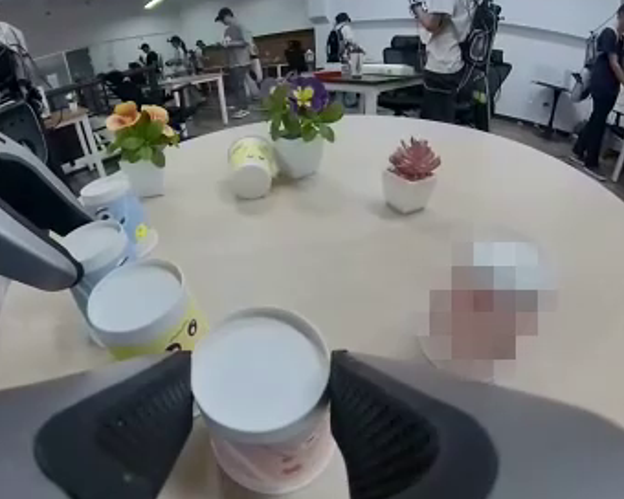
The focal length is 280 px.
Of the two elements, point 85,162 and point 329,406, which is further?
point 85,162

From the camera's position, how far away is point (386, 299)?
23.1 cm

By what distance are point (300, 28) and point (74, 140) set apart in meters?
4.615

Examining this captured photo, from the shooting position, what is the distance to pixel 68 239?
0.498ft

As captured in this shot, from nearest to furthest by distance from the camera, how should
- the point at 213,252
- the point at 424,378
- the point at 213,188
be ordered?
the point at 424,378 → the point at 213,252 → the point at 213,188

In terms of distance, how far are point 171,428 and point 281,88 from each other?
1.270 feet

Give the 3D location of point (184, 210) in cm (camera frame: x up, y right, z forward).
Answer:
(5.3, -17.5, 35.2)

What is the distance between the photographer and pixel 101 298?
4.57 inches

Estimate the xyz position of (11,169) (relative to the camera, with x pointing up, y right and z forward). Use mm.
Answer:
(51, -207, 120)

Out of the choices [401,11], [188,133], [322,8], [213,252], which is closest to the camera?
[213,252]

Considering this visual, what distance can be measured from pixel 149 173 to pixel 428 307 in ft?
1.293

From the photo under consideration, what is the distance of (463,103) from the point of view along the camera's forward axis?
1487 mm

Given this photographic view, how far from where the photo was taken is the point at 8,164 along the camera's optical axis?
11.5cm

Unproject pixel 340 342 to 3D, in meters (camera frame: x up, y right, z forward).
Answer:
(-0.067, 0.021, 0.199)

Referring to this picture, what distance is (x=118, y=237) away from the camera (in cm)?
16.1

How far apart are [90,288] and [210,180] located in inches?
12.53

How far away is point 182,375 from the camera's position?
0.282 feet

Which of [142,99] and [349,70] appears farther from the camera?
[142,99]

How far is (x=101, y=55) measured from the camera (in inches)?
120.95

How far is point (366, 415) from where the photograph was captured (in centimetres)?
8.0

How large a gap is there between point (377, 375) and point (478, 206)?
1.161ft

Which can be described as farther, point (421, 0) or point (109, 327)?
point (421, 0)

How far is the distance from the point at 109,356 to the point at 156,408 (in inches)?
6.00
